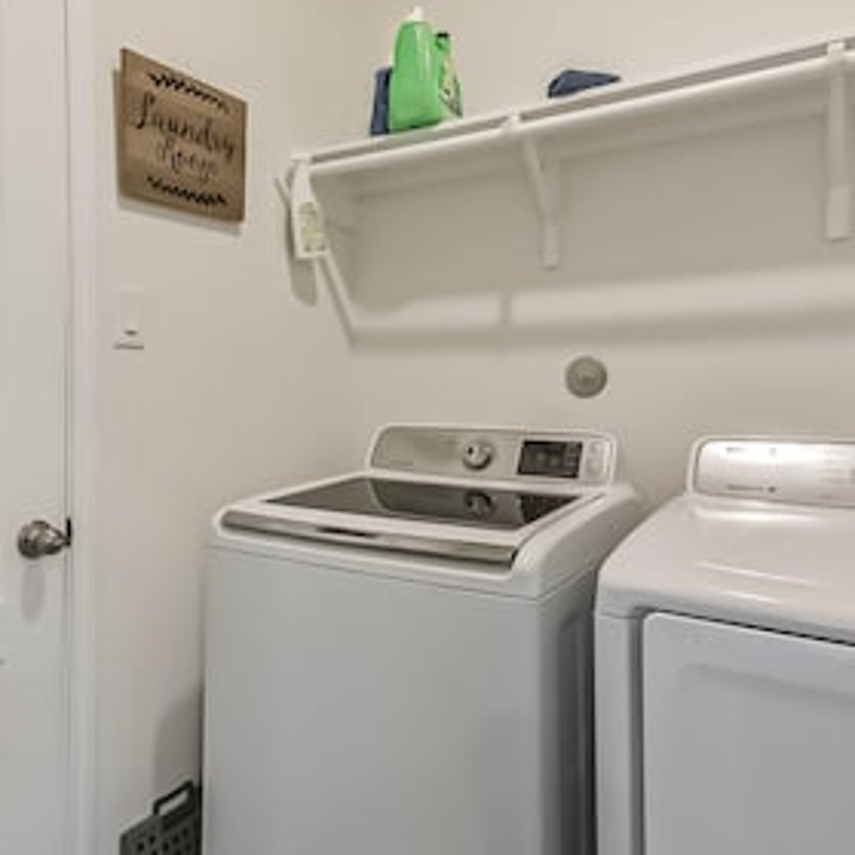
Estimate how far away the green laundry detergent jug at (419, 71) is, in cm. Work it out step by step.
Edge pixels: (418, 9), (417, 129)
Real size ≈ 28.9 cm
Size in pixels = √((418 − 417)² + (129 − 9)²) = 120 px
Focal length ≈ 710 px
Distance from the camera = focal length × real size / size in pixels = 710 × 28.9 / 120 = 171.0 cm
